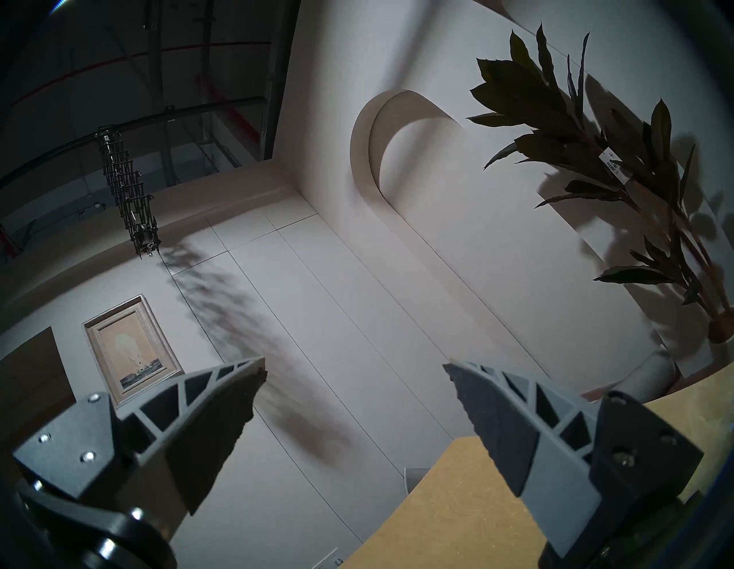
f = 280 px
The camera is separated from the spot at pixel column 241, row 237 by 6.5 ft.
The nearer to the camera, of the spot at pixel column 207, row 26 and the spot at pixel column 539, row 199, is the spot at pixel column 539, row 199.
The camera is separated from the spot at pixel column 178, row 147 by 11.9 ft.
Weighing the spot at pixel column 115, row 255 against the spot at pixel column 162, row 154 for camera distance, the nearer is the spot at pixel column 115, row 255.
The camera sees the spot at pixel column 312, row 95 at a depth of 6.0 ft.
